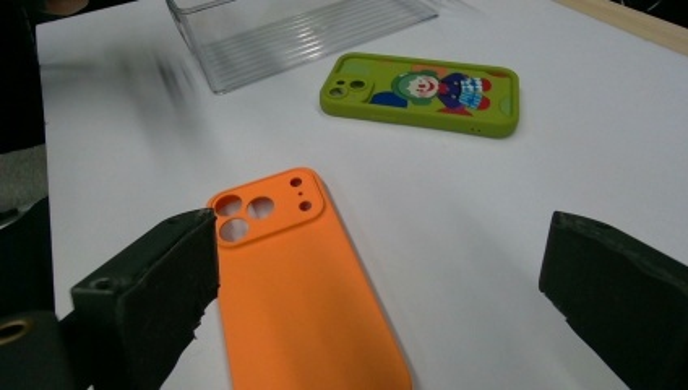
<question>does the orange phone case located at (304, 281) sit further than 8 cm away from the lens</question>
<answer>Yes.</answer>
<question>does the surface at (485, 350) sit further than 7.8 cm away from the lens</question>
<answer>Yes.</answer>
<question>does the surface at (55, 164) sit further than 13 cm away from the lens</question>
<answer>Yes.</answer>
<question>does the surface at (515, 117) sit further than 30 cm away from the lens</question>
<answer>No.</answer>
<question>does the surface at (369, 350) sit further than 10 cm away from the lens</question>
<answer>Yes.</answer>
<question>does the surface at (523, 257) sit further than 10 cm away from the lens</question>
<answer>Yes.</answer>
